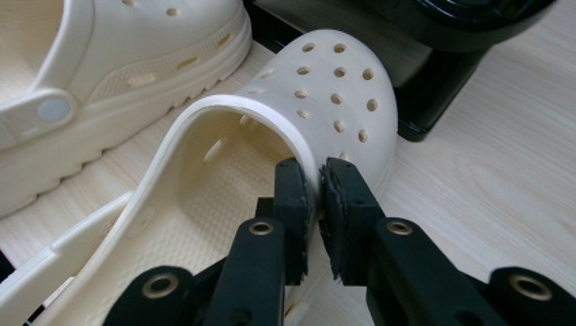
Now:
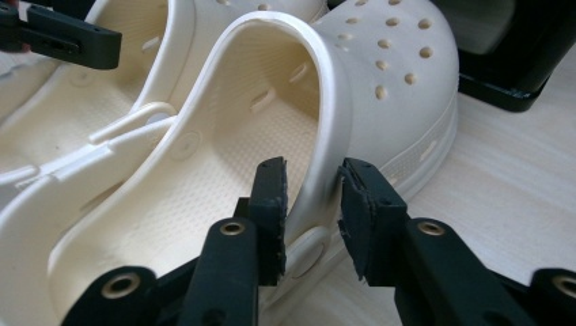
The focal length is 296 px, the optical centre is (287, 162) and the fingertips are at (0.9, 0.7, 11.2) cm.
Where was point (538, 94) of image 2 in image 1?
[430, 129]
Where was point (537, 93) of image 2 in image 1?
[429, 128]
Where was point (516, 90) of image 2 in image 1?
[416, 126]
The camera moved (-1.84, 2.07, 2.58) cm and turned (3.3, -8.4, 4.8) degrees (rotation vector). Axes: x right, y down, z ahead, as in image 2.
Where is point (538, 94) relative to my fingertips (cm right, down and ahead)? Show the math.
Same point in image 1: (430, 129)
Lens distortion: small
Corrected for the turn = (430, 129) rotated by (-3.3, 8.4, -4.8) degrees = (484, 129)
Disparity in x = 484 - 538 = -54 px
Pixels from centre = 484 - 287 = 197 px
Depth = (focal length * move right - pixels from centre * move ahead) / disparity = (296 * (-1.84) - 197 * 2.58) / (-54) = (-544.64 - 508.26) / (-54) = -1052.9 / (-54) = 19.5 cm
Right of the camera ~ 16.7 cm
Down from the camera ~ -4.5 cm
Offset = (right, down, depth) - fingertips = (16.7, -4.5, 19.5) - (0.9, 0.7, 11.2) = (15.8, -5.2, 8.3) cm
Is that point where the fingertips would close? no
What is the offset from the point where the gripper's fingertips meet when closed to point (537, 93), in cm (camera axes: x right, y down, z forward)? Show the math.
Same point in image 1: (429, 128)
Lens distortion: small
Corrected for the turn = (429, 128) rotated by (-3.3, 8.4, -4.8) degrees = (483, 128)
Disparity in x = 483 - 537 = -54 px
Pixels from centre = 483 - 287 = 196 px
Depth = (focal length * move right - pixels from centre * move ahead) / disparity = (296 * (-1.84) - 196 * 2.58) / (-54) = (-544.64 - 505.68) / (-54) = -1050.32 / (-54) = 19.5 cm
Right of the camera = (x - centre x) * depth / focal length = (537 - 287) * 19.5 / 296 = 16.5 cm
Down from the camera = (y - centre y) * depth / focal length = (93 - 162) * 19.5 / 296 = -4.5 cm
Offset = (right, down, depth) - fingertips = (16.5, -4.5, 19.5) - (0.9, 0.7, 11.2) = (15.6, -5.2, 8.3) cm
Is that point where the fingertips would close? no
